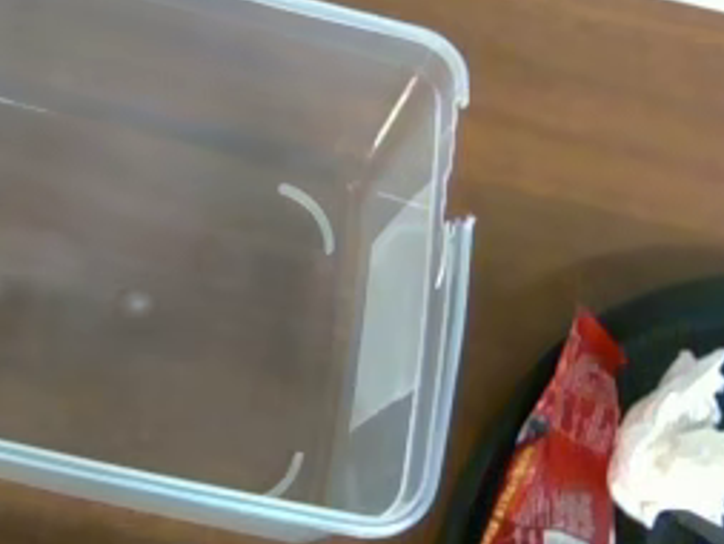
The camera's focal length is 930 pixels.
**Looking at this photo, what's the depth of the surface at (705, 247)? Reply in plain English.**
About 47.4 centimeters.

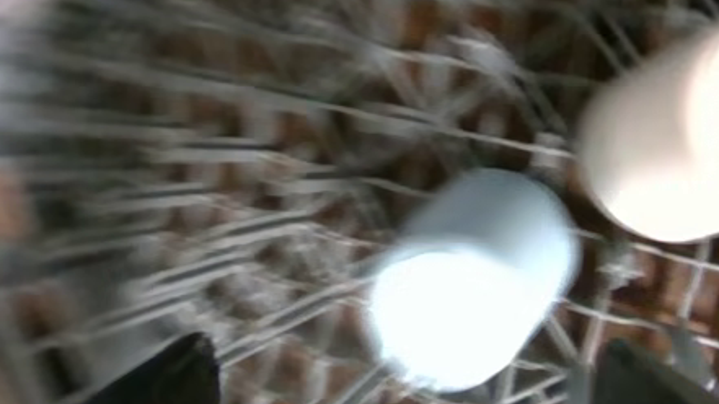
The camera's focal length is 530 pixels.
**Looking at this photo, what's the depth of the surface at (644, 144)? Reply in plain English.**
About 17.4 centimeters.

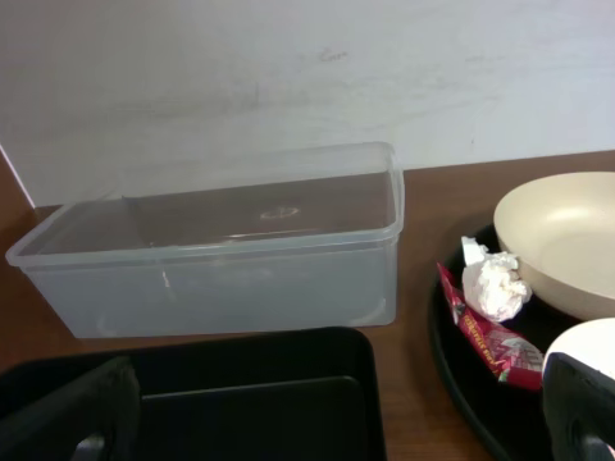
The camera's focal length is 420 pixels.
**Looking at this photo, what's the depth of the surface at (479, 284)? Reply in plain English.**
About 31.0 centimeters.

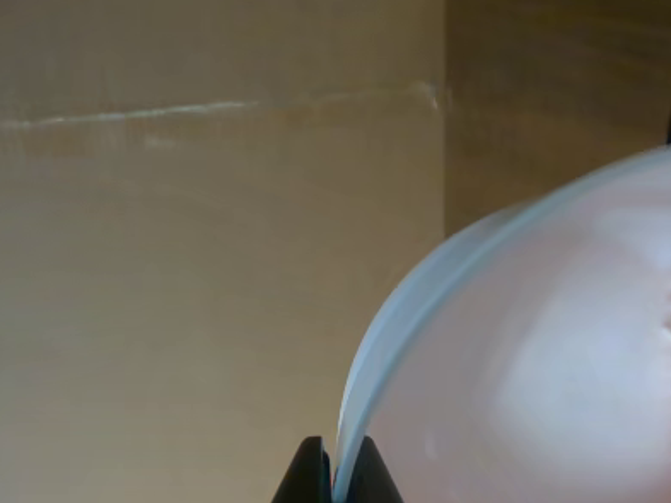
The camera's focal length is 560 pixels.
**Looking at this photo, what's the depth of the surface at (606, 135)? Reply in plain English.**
About 29.2 centimeters.

